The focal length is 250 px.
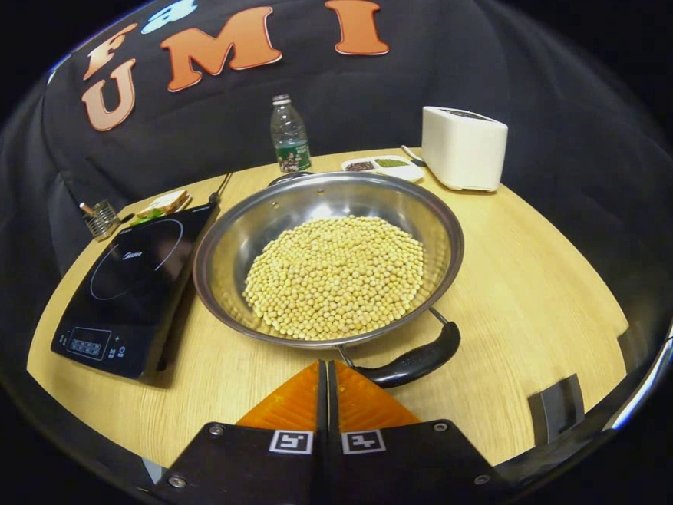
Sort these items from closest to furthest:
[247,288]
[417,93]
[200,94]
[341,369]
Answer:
[341,369], [247,288], [200,94], [417,93]

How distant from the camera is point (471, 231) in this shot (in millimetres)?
305

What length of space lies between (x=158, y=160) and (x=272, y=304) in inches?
30.36

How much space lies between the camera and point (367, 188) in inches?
11.47

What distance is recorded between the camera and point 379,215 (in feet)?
0.96

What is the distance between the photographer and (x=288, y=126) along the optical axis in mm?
353

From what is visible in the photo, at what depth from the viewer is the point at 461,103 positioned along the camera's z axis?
0.59 meters

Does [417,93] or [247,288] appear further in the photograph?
[417,93]

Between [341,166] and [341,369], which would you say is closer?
[341,369]

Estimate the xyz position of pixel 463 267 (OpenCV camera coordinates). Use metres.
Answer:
(0.144, 0.018, 0.252)

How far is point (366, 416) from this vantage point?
0.264 feet

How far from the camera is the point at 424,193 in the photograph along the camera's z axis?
244mm

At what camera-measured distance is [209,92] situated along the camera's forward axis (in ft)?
1.63

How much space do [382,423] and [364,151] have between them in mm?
705

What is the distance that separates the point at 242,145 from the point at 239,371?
2.319 feet

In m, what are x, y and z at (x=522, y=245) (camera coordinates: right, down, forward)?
(0.256, -0.012, 0.268)

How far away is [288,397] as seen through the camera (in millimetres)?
96

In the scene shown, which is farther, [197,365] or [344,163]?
[344,163]

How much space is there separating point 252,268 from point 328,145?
0.59m

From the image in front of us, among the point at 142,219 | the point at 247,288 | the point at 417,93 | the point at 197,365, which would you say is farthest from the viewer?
the point at 417,93

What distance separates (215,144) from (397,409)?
2.661 ft

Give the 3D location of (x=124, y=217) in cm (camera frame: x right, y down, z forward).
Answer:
(-65.6, -13.1, 54.6)

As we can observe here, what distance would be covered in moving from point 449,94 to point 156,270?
0.90 metres
